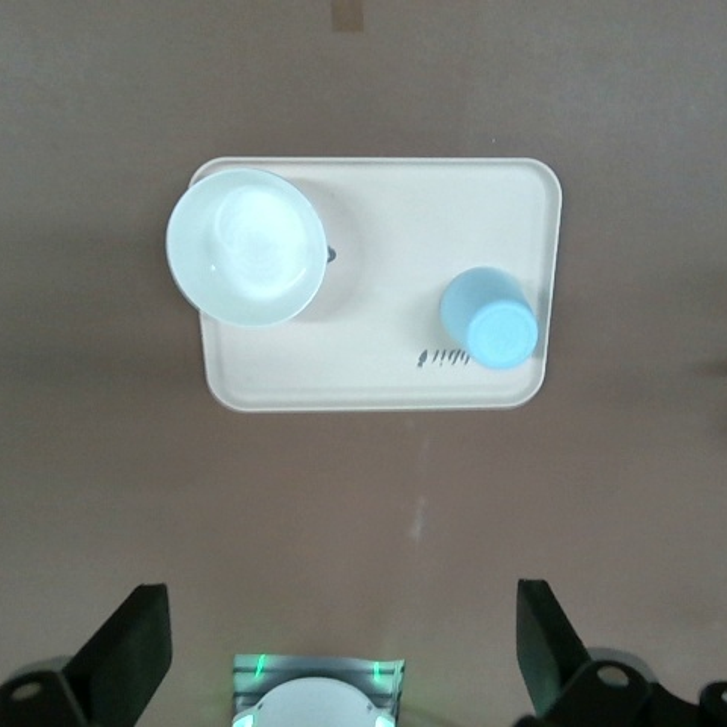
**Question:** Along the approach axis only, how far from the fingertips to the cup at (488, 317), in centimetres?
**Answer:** 28.1 cm

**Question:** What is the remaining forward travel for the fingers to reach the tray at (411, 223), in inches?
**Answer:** 13.5 in

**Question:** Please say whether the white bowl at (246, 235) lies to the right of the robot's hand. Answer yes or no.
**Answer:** no

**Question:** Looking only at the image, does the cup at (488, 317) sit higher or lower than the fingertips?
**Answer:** higher

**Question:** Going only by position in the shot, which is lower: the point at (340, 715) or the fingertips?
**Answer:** the point at (340, 715)

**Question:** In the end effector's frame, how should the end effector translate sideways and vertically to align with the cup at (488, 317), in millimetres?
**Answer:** right: 88 mm, up: 77 mm

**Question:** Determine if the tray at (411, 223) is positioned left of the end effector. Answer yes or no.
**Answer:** no

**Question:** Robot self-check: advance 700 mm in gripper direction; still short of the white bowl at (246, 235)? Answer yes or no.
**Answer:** no

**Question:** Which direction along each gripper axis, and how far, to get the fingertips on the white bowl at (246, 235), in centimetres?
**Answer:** left: 10.0 cm, up: 14.3 cm, forward: 31.9 cm

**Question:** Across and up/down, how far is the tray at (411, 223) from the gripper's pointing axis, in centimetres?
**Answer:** right: 3.3 cm, up: 15.6 cm

